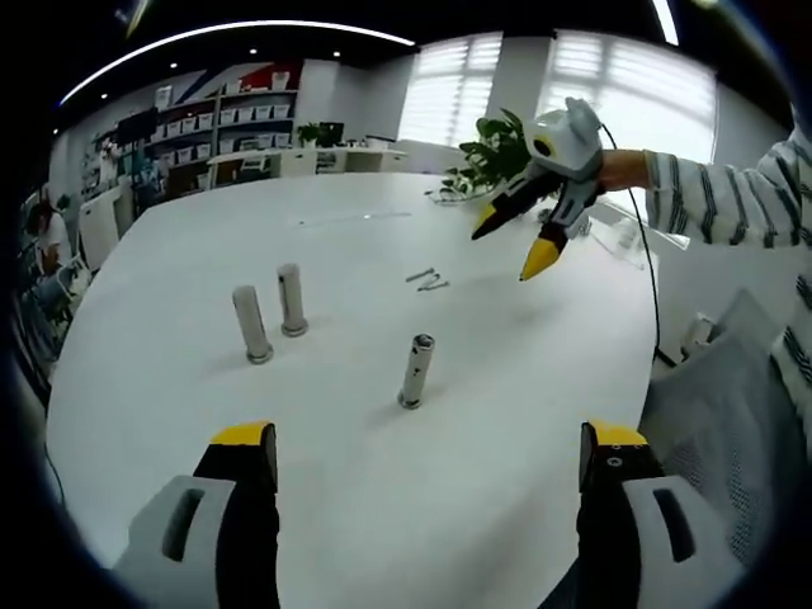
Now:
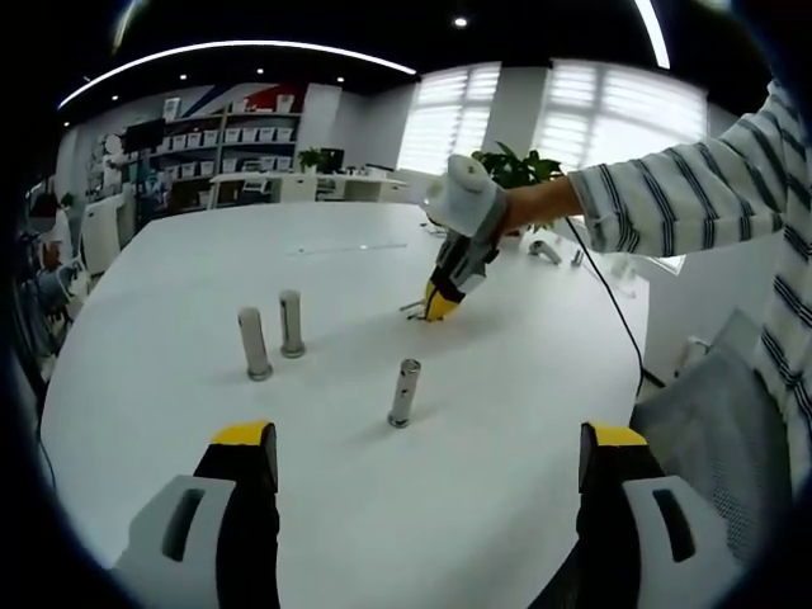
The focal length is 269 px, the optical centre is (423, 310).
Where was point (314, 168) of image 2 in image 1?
[313, 142]
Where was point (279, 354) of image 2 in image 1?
[280, 333]
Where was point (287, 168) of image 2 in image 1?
[286, 144]
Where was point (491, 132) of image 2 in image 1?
[494, 101]
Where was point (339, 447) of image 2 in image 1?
[346, 432]
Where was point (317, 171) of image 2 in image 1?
[317, 145]
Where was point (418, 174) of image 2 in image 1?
[419, 144]
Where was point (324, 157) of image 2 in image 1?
[323, 132]
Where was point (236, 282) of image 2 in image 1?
[234, 260]
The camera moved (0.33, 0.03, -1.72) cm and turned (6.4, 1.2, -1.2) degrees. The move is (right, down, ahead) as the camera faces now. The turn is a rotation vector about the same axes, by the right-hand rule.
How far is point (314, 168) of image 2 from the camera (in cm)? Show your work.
Match in image 1: (313, 142)
Lens distortion: too large to triangulate
Estimated depth ≈ 281.6 cm
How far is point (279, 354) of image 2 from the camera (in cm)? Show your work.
Match in image 1: (280, 333)
Lens distortion: too large to triangulate
Estimated depth ≈ 23.9 cm
